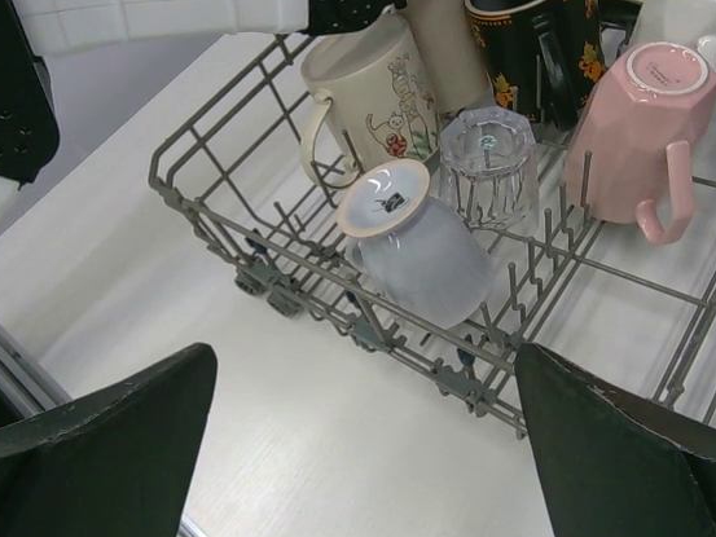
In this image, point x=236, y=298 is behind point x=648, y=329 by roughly 13.9 cm.
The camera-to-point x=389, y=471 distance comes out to 36.9 cm.
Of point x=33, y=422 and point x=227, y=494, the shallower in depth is point x=33, y=422.
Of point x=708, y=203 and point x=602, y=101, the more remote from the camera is point x=708, y=203.
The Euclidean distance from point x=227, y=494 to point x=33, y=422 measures 34.5 cm.
